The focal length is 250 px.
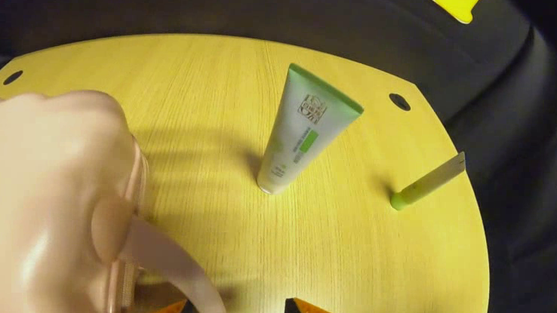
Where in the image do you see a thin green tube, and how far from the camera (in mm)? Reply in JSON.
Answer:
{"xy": [428, 182], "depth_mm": 231}

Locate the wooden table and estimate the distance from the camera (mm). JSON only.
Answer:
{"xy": [210, 107], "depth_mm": 295}

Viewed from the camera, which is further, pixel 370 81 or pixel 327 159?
pixel 370 81

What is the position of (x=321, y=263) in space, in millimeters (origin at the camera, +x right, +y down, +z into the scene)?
(44, 114, 212)

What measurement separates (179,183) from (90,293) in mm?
157

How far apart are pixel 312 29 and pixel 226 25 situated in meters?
0.158

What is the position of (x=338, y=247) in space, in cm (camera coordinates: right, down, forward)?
(6.4, 10.1, 22.7)

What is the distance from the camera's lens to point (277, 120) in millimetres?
177

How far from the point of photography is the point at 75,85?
0.892 feet

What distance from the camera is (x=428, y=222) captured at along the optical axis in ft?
0.961

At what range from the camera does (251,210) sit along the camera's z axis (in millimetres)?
226

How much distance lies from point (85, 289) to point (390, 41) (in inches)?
23.09

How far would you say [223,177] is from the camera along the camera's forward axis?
9.42 inches

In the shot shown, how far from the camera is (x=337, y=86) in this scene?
0.410 meters

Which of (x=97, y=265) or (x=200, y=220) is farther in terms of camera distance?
(x=200, y=220)

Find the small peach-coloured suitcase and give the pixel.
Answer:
(14, 220)

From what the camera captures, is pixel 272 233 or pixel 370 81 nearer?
pixel 272 233

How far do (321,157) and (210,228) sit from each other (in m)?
0.161

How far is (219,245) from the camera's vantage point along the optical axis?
196 millimetres

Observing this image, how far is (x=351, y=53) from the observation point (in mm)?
476
